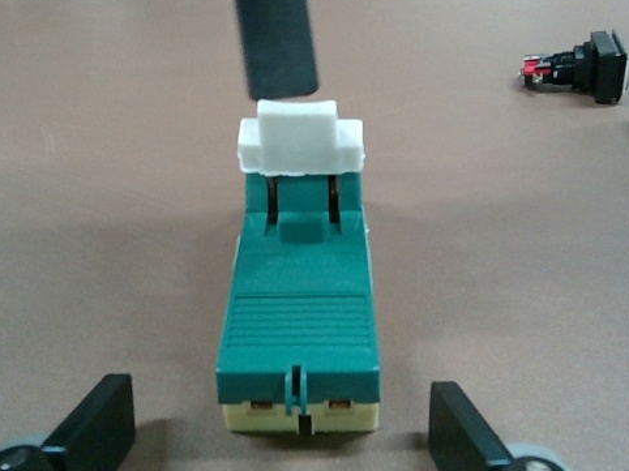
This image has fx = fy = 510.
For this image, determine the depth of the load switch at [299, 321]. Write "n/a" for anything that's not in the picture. approximately 14.5 cm
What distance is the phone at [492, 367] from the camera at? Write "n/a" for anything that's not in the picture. n/a
